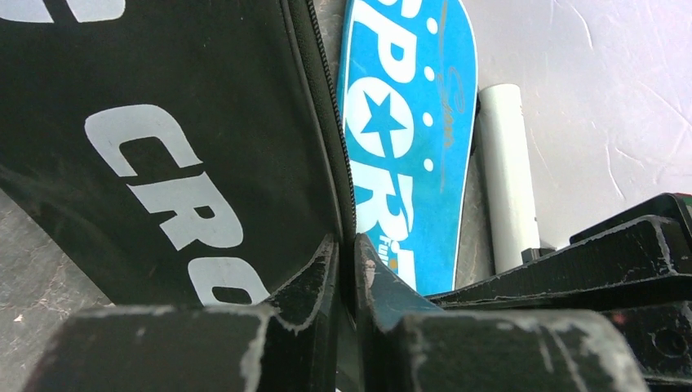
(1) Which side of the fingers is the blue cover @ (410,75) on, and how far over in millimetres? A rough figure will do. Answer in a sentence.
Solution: For the fingers to line up with the blue cover, the hand should shift 78 millimetres to the right.
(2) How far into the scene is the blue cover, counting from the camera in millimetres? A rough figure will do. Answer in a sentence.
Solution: The blue cover lies at roughly 446 millimetres from the camera.
